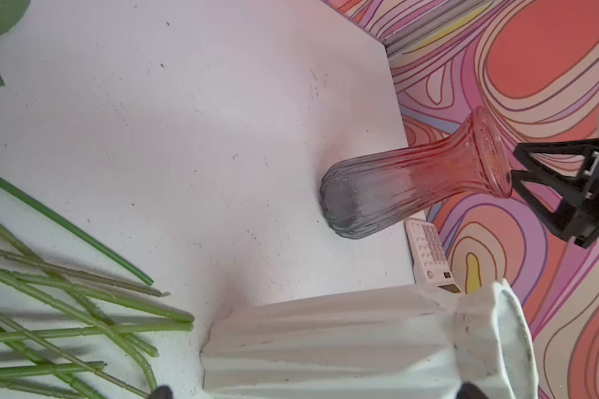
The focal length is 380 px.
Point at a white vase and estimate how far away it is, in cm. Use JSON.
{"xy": [373, 357], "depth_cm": 21.5}
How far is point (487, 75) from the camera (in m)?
0.77
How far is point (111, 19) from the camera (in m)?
0.34
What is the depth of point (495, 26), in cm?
76.0
